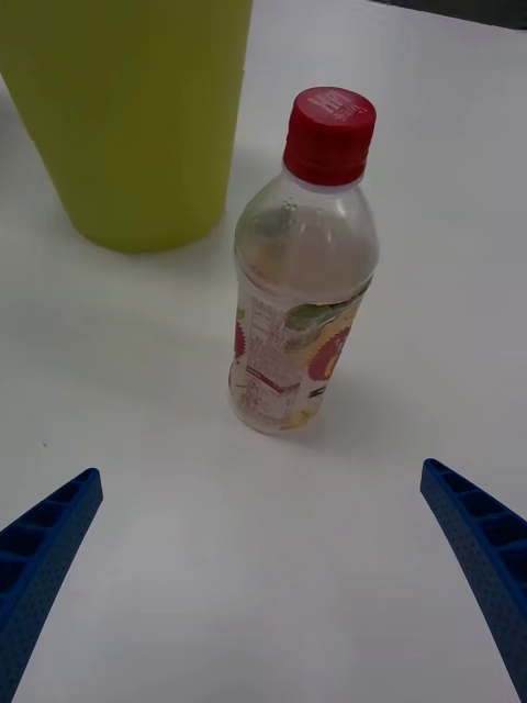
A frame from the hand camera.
How far apart are the bottle at pixel (302,297) and the green bin at pixel (143,120) in real space, point to point? Report lengths in millimeters. A rough figure will do.
approximately 188mm
How far apart are the spot at (390,464) and the spot at (166,147) in real space, point to point? Report lengths in millimeters. A rough figure will do.
approximately 270mm
How far apart are the spot at (292,13) and the spot at (405,513) in real space, point to point? Report lengths in millimeters. A rough figure will do.
approximately 758mm
How far apart are the spot at (413,491) and the spot at (87,170) in real space, point to point? Report lengths in millimeters. A rough figure will do.
approximately 318mm
How far off is the green bin at pixel (143,120) from whoever took this picture? Report lengths in millimeters. A rough figure will do.
approximately 282mm
What depth would a depth sensor at the camera report for the bottle at pixel (302,297)? Report lengths in millimeters. A rough figure will do.
approximately 185mm
How much depth separates the spot at (405,513) from the spot at (292,13)? Report lengths in millimeters. A rough figure will do.
approximately 405mm
